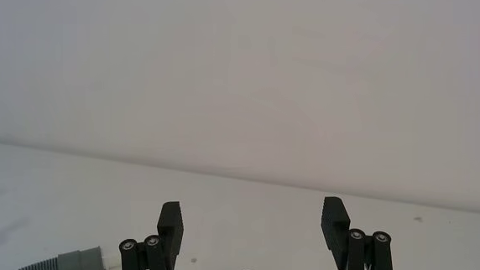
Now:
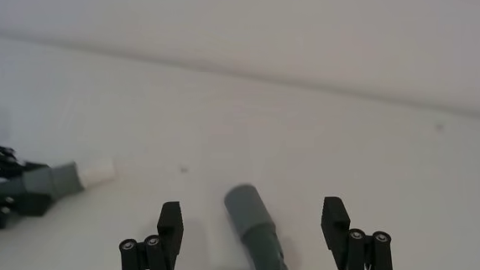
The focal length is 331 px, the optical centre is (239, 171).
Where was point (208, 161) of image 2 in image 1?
[213, 248]
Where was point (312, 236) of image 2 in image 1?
out of view
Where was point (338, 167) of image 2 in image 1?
[327, 252]
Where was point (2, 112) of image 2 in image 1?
[40, 206]
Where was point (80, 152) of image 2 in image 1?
[103, 239]
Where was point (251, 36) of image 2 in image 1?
[250, 144]
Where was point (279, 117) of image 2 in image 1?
[274, 210]
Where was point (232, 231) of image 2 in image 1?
out of view
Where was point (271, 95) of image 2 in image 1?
[268, 191]
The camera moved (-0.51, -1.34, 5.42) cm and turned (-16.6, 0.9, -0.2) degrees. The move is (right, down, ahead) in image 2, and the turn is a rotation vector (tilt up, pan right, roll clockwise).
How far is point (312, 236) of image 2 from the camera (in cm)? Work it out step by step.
Match in image 1: out of view, so can't triangulate
Depth ≈ 25.5 cm
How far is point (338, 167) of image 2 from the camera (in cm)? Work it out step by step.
Match in image 1: (327, 252)
Lens distortion: small
Corrected for the turn = (327, 252) rotated by (16.6, -0.9, 0.2) degrees = (319, 155)
Disparity in x = 319 - 338 = -19 px
Pixels from centre = 319 - 239 = 80 px
Depth = (focal length * move right - pixels from centre * move ahead) / disparity = (331 * (-0.51) - 80 * 5.42) / (-19) = (-168.81 - 433.6) / (-19) = -602.41 / (-19) = 31.7 cm
